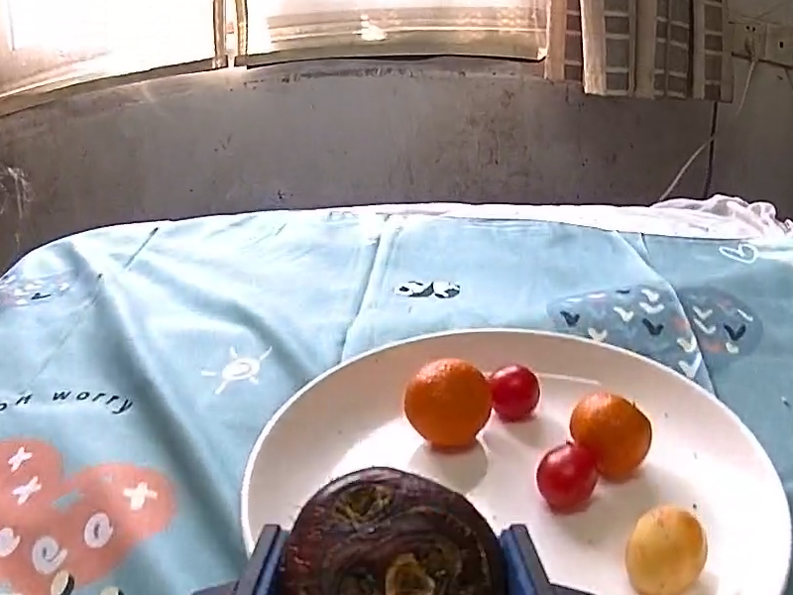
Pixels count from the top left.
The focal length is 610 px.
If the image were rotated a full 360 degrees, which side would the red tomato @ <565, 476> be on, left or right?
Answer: Right
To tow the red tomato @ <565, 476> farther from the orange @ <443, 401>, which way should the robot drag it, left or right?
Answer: Right
